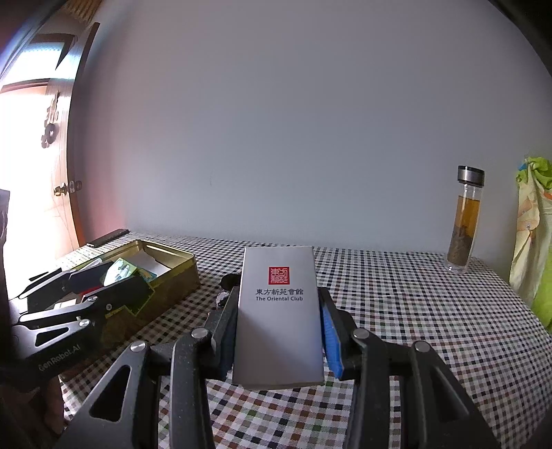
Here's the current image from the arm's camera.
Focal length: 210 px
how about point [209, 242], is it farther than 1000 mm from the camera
No
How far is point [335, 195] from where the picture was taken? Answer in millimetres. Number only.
431
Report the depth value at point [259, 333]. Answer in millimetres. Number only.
87
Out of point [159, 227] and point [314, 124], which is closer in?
point [314, 124]
